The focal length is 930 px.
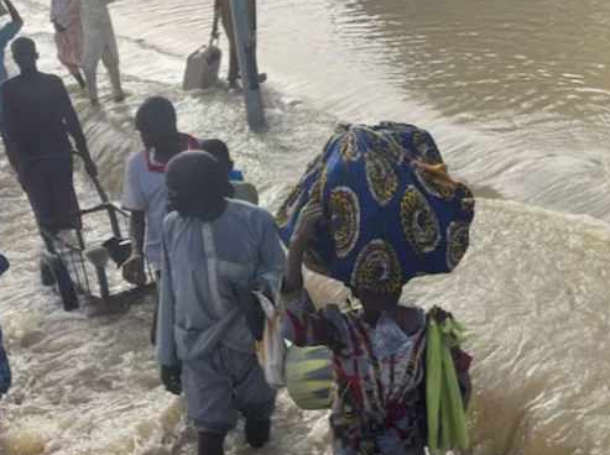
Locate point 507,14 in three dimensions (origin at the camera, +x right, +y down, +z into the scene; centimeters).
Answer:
(366, -387, 1649)

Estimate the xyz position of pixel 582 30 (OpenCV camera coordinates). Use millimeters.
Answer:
(4443, -3181, 14516)

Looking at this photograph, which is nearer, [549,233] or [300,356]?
[300,356]

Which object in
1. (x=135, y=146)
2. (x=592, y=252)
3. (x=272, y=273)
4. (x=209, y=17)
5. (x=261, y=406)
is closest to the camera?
(x=272, y=273)

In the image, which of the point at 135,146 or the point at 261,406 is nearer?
the point at 261,406

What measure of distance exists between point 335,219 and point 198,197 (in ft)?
3.30

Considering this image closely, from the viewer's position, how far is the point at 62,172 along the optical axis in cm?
770

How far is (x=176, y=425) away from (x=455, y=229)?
312 centimetres

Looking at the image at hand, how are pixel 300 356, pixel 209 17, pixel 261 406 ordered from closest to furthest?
pixel 300 356, pixel 261 406, pixel 209 17

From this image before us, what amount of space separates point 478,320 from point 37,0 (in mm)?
21318

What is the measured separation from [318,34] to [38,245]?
8.91 meters

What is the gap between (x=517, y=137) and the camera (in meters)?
10.2

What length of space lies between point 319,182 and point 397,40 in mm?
12877

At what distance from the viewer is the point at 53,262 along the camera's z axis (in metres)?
7.53

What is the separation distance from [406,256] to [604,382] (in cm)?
284

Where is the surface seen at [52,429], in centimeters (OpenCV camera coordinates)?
(-155, 126, 608)

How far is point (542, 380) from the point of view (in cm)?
572

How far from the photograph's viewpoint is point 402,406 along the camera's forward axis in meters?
3.60

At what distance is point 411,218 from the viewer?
10.7 ft

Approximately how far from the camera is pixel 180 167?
413cm

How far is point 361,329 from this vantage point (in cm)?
351

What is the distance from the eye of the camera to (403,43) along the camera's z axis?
1546cm

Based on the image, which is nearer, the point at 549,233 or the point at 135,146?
the point at 549,233
